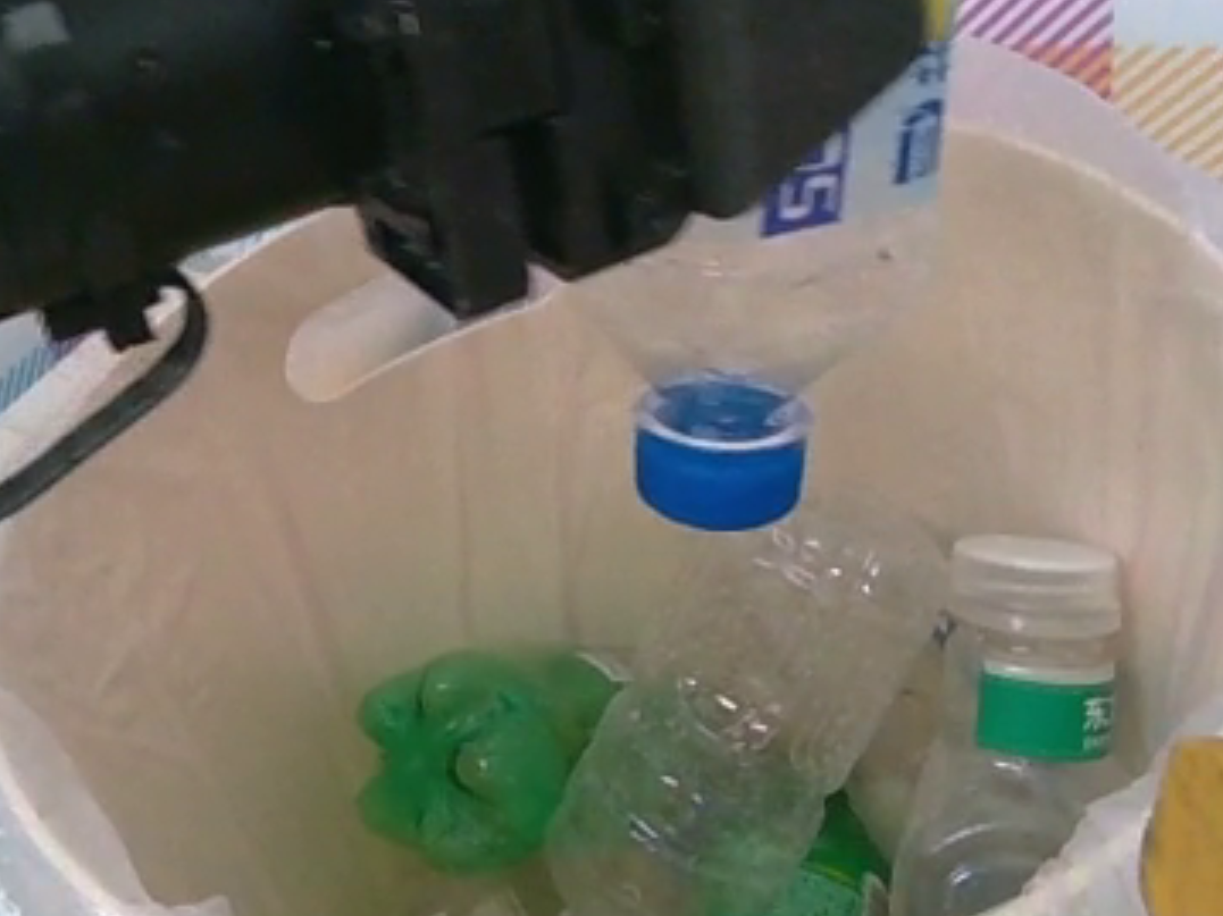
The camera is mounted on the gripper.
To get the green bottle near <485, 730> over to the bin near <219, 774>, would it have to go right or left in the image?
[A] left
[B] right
[A]
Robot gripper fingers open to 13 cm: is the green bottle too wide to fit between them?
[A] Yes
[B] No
[B]
